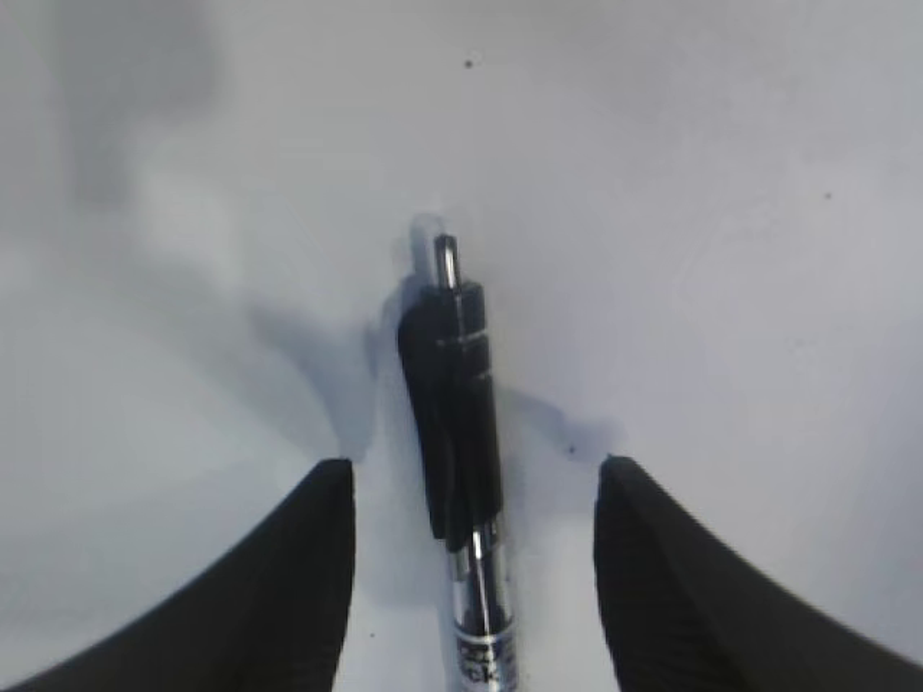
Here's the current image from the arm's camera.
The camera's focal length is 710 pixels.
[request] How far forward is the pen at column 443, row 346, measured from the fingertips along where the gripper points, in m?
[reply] 0.011 m.
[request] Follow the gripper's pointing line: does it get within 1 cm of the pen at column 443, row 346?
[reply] Nope.
